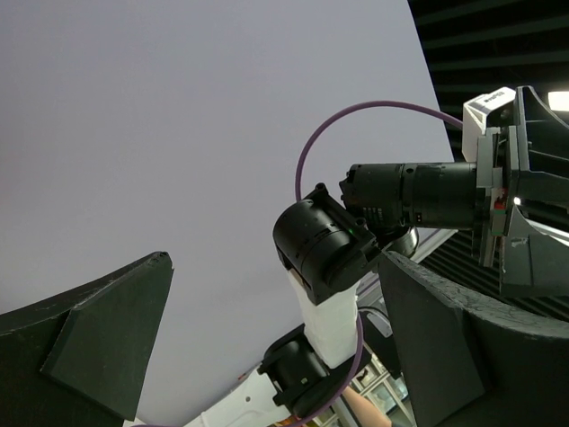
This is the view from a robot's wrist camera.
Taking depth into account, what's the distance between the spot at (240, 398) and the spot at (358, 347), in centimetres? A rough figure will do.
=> 16 cm
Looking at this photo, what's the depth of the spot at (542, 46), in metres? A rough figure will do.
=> 1.95 m
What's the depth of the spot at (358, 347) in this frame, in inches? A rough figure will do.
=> 17 in
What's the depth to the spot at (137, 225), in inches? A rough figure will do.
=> 25 in
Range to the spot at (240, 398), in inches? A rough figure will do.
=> 17 in
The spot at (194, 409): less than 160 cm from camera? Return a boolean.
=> true
